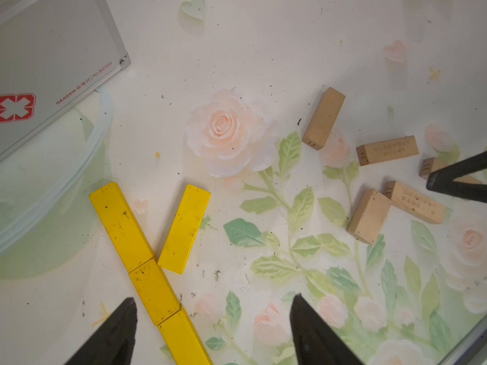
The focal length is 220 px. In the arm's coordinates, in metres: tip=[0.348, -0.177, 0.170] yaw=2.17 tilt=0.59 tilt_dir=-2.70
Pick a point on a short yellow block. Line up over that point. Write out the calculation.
Short yellow block: pixel (150, 283)
Where the gripper would land: (201, 249)
Offset right in the picture ≈ -0.055 m
Offset up in the picture ≈ -0.030 m
Picture right, in the arm's axes = (cos(yaw), sin(yaw)) = (cos(2.17), sin(2.17)) = (-0.564, 0.826)
Picture up, in the arm's axes = (-sin(yaw), cos(yaw)) = (-0.826, -0.564)
Move = offset right × picture right + offset up × picture up = -0.055 × (-0.564, 0.826) + (-0.030) × (-0.826, -0.564) = (0.056, -0.029) m
Goal = tip + move = (0.348, -0.177) + (0.056, -0.029) = (0.404, -0.206) m
Length of the move = √(0.056² + (-0.029)²) = 0.063 m
Lined up before the move (within 0.02 m)? 0.063 ≥ 0.02, so no
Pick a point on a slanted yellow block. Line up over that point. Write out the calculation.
Slanted yellow block: pixel (135, 252)
Where the gripper would land: (201, 249)
Offset right in the picture ≈ -0.071 m
Offset up in the picture ≈ 0.000 m
Picture right, in the arm's axes = (cos(yaw), sin(yaw)) = (cos(2.17), sin(2.17)) = (-0.564, 0.826)
Picture up, in the arm's axes = (-sin(yaw), cos(yaw)) = (-0.826, -0.564)
Move = offset right × picture right + offset up × picture up = -0.071 × (-0.564, 0.826) + 0.000 × (-0.826, -0.564) = (0.040, -0.059) m
Goal = tip + move = (0.348, -0.177) + (0.040, -0.059) = (0.388, -0.236) m
Length of the move = √(0.040² + (-0.059)²) = 0.071 m
Lined up before the move (within 0.02 m)? 0.071 ≥ 0.02, so no
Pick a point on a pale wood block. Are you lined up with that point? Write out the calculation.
Pale wood block: pixel (331, 102)
Where the gripper would land: (201, 249)
Offset right in the picture ≈ 0.170 m
Offset up in the picture ≈ 0.172 m
Picture right, in the arm's axes = (cos(yaw), sin(yaw)) = (cos(2.17), sin(2.17)) = (-0.564, 0.826)
Picture up, in the arm's axes = (-sin(yaw), cos(yaw)) = (-0.826, -0.564)
Move = offset right × picture right + offset up × picture up = 0.170 × (-0.564, 0.826) + 0.172 × (-0.826, -0.564) = (-0.238, 0.043) m
Goal = tip + move = (0.348, -0.177) + (-0.238, 0.043) = (0.110, -0.134) m
Length of the move = √((-0.238)² + 0.043²) = 0.242 m
Lined up (within 0.02 m)? 0.242 ≥ 0.02, so no
